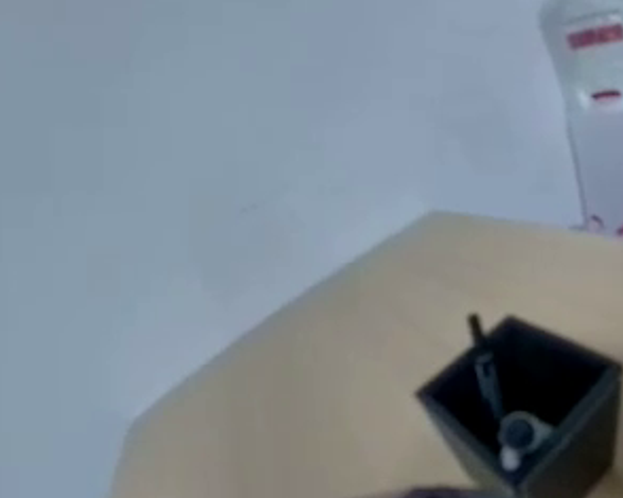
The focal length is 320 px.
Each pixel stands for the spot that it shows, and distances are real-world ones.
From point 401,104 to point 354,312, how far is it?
22.06 inches

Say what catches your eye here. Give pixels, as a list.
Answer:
- holder (543, 416)

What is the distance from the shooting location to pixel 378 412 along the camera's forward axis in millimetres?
325

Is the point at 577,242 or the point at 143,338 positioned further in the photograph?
the point at 143,338

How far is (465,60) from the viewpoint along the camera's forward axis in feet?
2.68

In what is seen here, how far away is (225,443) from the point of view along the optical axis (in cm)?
44.5

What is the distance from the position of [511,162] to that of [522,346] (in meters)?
0.94

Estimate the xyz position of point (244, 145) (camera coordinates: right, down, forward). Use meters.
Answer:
(-0.151, -0.229, 0.752)

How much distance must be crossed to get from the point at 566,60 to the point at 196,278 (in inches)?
50.84

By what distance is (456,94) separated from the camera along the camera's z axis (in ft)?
2.71

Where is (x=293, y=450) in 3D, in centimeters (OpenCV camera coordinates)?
(-3.6, 23.9, 35.1)

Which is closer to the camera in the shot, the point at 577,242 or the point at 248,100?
the point at 577,242

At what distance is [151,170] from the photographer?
2.365 ft

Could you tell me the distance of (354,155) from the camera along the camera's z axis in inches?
31.61

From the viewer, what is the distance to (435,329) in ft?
1.31

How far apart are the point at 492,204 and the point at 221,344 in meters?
0.87

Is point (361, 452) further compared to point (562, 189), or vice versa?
point (562, 189)

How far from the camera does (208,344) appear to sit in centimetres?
79.4
